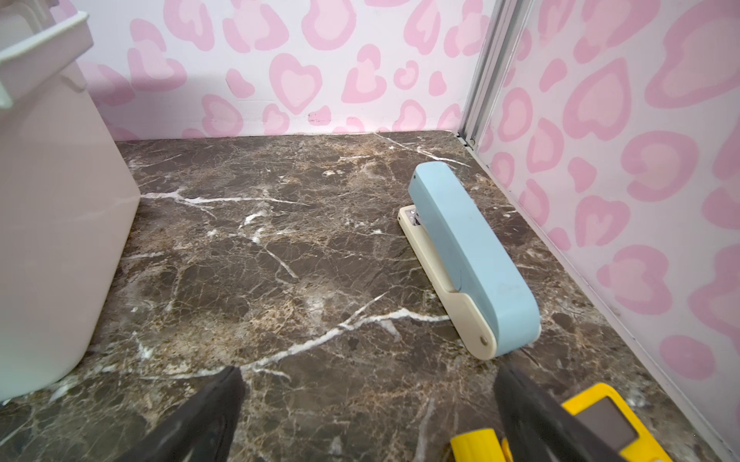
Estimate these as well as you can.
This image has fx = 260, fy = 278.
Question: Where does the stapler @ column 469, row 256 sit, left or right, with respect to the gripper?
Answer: Right

